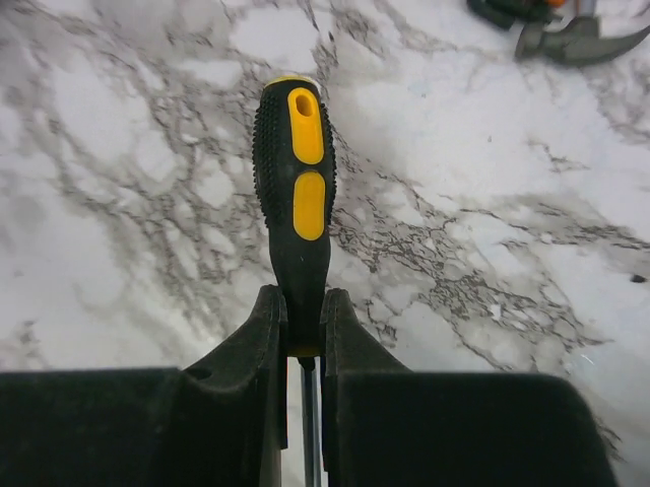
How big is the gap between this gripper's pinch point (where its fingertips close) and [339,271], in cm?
7.5

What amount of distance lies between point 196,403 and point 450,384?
0.022 metres

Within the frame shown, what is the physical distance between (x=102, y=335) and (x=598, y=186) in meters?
0.294

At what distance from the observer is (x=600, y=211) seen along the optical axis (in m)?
0.207

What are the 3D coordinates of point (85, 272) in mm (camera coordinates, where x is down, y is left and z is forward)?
(16, 149, 244)

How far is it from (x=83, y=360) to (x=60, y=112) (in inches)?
6.26

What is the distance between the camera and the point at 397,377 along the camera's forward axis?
1.30 inches

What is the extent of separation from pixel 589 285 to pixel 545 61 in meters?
0.124

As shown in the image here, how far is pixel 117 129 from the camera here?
24.9 cm

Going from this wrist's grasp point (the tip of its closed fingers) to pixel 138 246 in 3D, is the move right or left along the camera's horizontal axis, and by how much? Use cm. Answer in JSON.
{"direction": "left", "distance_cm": 10.8}

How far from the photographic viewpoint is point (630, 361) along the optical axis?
0.654 feet

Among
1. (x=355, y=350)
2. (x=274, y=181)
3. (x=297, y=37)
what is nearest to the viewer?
(x=355, y=350)

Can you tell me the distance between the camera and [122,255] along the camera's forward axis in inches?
9.49

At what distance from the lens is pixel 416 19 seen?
228 mm

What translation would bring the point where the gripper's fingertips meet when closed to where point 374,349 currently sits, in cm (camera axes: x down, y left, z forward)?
(0.3, -1.6, -6.2)

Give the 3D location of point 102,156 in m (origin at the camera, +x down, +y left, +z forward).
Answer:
(-0.056, 0.142, 0.248)

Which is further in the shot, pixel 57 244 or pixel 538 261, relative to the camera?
pixel 57 244

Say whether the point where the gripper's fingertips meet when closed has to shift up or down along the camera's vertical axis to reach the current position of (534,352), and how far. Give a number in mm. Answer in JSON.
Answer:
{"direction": "down", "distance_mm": 36}

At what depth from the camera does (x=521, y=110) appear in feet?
0.710

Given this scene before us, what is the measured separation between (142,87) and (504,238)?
23.4 cm

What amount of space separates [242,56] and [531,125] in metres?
0.172

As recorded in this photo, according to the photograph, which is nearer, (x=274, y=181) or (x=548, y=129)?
(x=274, y=181)

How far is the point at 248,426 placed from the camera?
0.167ft

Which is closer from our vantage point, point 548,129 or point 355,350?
point 355,350

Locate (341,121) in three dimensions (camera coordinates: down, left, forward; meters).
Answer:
(-0.072, -0.008, 0.230)

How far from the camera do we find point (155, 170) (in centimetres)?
24.3

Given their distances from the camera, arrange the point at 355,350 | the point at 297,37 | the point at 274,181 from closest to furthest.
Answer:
the point at 355,350 → the point at 274,181 → the point at 297,37
